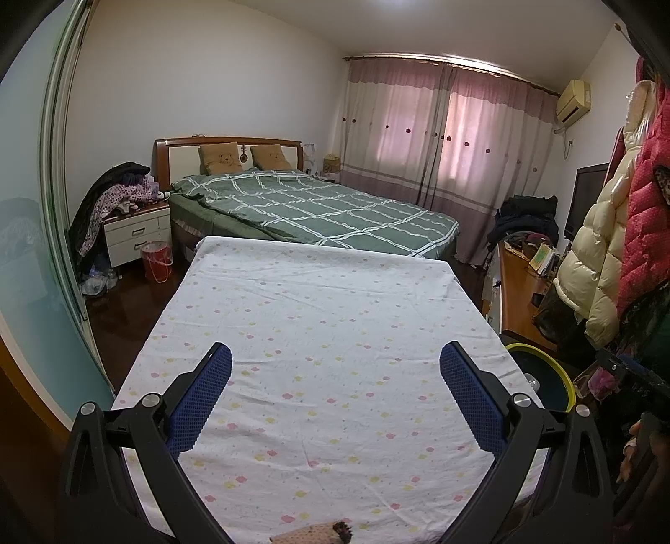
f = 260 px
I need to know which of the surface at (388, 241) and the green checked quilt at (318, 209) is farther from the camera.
The green checked quilt at (318, 209).
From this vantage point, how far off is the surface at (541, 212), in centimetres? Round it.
199 cm.
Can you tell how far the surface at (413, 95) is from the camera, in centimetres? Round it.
268 cm.
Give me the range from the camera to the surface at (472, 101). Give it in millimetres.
2294 mm.
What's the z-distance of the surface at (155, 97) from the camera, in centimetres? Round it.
146 cm.
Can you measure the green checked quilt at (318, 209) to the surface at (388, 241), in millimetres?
635 mm.
